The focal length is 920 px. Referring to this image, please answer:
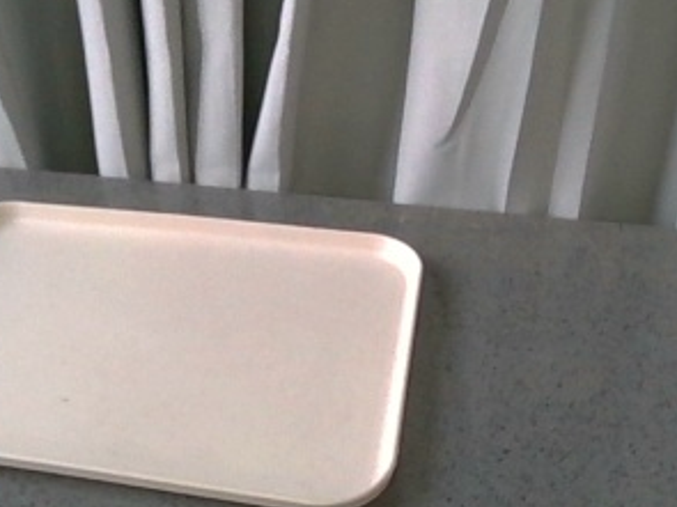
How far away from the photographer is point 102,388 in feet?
1.55

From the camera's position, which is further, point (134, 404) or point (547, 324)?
point (547, 324)

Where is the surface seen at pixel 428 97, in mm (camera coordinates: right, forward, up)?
(56, 580, 99)

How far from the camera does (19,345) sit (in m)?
0.50

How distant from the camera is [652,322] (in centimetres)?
53.0

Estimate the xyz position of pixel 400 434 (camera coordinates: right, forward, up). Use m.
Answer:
(0.030, 0.447, -0.088)

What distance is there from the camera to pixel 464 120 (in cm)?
58.4

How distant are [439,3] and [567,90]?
0.10 meters

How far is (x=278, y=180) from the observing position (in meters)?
0.64

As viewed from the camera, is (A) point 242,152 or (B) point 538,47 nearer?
(B) point 538,47

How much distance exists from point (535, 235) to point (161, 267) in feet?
0.81

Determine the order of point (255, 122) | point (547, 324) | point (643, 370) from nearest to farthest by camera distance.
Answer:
point (643, 370), point (547, 324), point (255, 122)

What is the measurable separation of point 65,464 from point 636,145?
1.333 ft

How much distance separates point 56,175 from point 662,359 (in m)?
0.44

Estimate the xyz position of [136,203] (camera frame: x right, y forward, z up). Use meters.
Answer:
(-0.143, 0.640, 0.036)

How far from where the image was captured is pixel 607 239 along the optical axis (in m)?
0.61

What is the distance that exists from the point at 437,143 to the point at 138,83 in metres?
0.21

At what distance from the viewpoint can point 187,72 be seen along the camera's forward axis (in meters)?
0.61

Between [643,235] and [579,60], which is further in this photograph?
[643,235]

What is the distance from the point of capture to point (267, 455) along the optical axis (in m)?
0.43

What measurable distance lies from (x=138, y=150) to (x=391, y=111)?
0.18m

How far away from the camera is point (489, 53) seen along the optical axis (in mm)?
550

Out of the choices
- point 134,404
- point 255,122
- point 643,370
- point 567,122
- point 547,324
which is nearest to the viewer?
point 134,404
